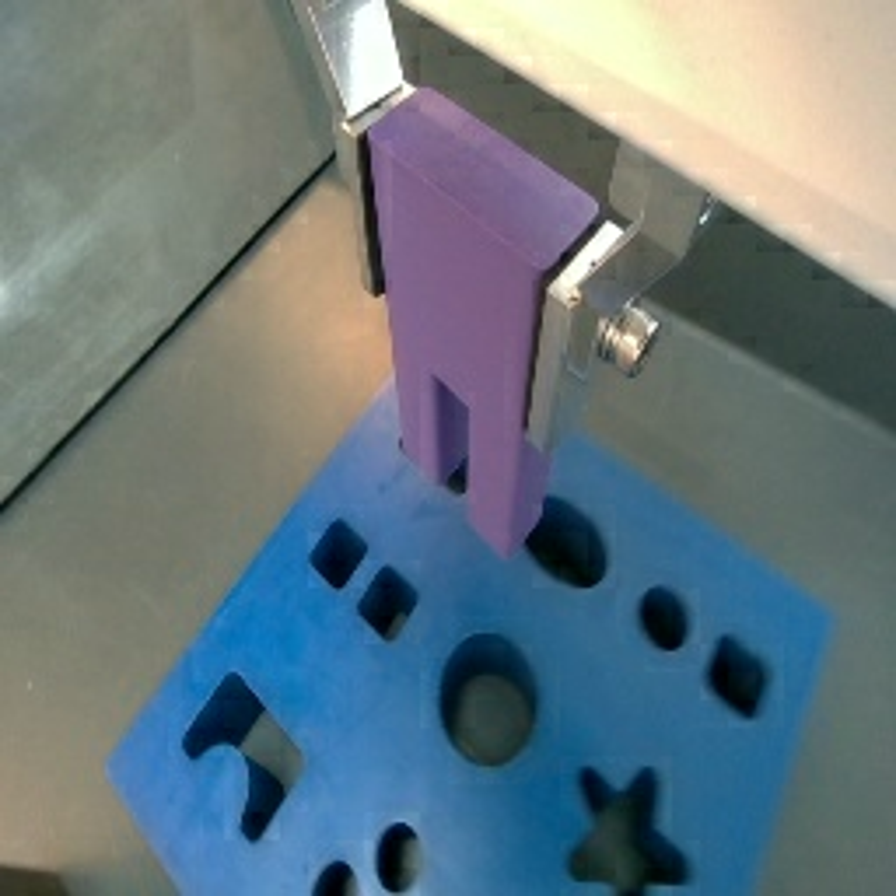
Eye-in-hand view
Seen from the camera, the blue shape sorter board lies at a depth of 9.2 inches.
